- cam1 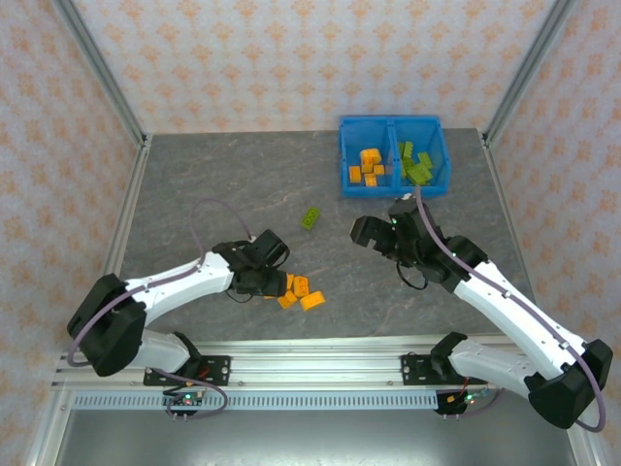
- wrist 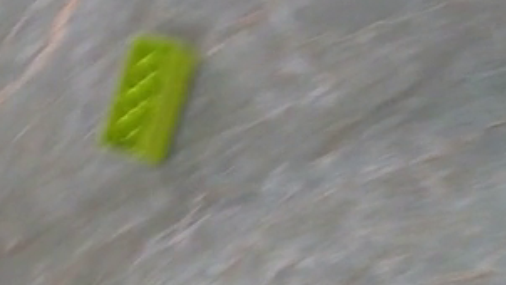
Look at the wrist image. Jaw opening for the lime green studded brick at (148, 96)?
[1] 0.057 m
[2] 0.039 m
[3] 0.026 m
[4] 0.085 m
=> 2
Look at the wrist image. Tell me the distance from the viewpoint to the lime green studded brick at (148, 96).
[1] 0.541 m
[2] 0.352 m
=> 2
